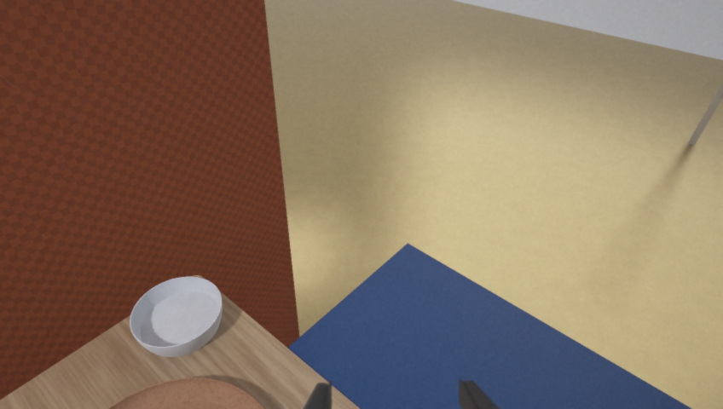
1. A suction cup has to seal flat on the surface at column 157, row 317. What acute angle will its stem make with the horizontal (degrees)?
90
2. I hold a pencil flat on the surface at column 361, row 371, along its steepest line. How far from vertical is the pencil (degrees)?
90
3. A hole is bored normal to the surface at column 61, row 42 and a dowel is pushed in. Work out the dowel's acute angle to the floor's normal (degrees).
90
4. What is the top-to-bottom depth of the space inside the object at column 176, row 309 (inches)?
1.0
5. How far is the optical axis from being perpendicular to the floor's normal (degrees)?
39
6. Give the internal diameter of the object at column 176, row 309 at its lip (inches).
4.2
